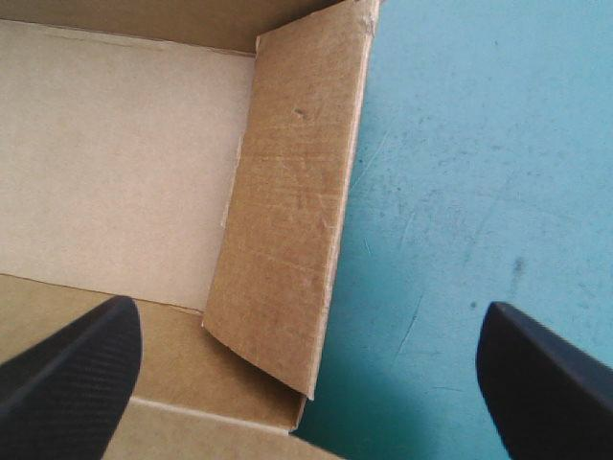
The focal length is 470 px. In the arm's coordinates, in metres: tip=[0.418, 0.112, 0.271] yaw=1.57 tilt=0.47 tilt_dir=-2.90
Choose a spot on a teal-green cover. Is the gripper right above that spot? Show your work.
Teal-green cover: at (479, 143)
Where the gripper would land: (328, 303)
Error right in the picture ≈ 0.088 m
Error up in the picture ≈ 0.092 m
Picture right, in the arm's axes = (cos(yaw), sin(yaw)) = (cos(1.57), sin(1.57)) = (0.001, 1.000)
Picture up, in the arm's axes = (-sin(yaw), cos(yaw)) = (-1.000, 0.001)
Move = error right × picture right + error up × picture up = 0.088 × (0.001, 1.000) + 0.092 × (-1.000, 0.001) = (-0.092, 0.088) m
New position = tip + move = (0.418, 0.112) + (-0.092, 0.088) = (0.326, 0.200) m
Distance to move = √((-0.092)² + 0.088²) = 0.127 m
Lined up (within 0.02 m)? 0.127 ≥ 0.02, so no
